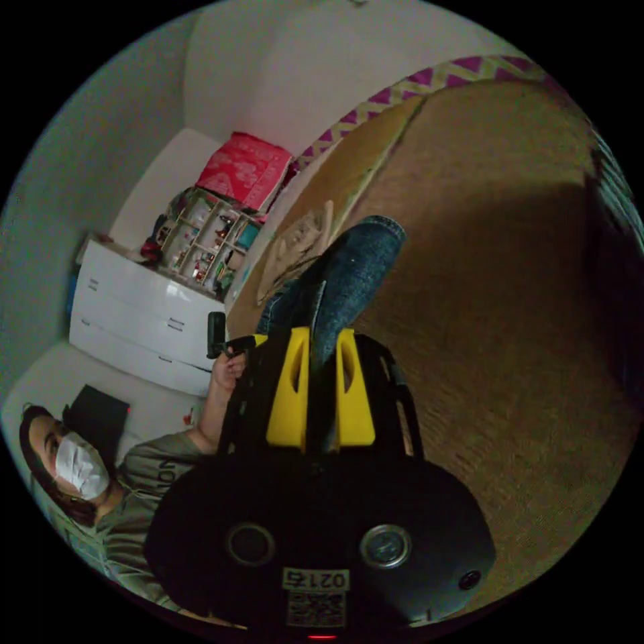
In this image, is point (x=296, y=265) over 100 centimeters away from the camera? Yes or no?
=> No.
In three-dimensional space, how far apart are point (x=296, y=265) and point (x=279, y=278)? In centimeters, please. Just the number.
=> 10.1
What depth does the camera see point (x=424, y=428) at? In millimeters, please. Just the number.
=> 190
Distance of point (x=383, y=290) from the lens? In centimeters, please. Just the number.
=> 32.3
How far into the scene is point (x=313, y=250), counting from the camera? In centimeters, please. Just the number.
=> 53.4
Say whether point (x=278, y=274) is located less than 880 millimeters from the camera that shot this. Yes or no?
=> Yes.
